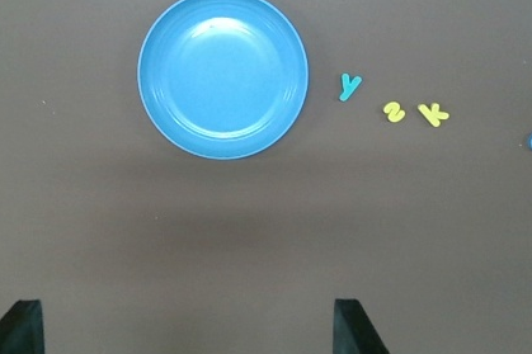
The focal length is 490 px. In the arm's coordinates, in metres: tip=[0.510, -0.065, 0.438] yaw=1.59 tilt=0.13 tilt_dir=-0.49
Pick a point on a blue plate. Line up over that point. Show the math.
Blue plate: at (221, 61)
Spot straight below the gripper: (235, 103)
Error right in the image ≈ -0.016 m
Error up in the image ≈ 0.049 m
Image right, in the arm's axes = (cos(yaw), sin(yaw)) = (cos(1.59), sin(1.59)) = (-0.019, 1.000)
Image up, in the arm's axes = (-sin(yaw), cos(yaw)) = (-1.000, -0.019)
Move = error right × image right + error up × image up = -0.016 × (-0.019, 1.000) + 0.049 × (-1.000, -0.019) = (-0.049, -0.017) m
Goal = tip + move = (0.510, -0.065) + (-0.049, -0.017) = (0.461, -0.082) m
Length of the move = √((-0.049)² + (-0.017)²) = 0.052 m
Lined up before the move (within 0.02 m)? 0.052 ≥ 0.02, so no
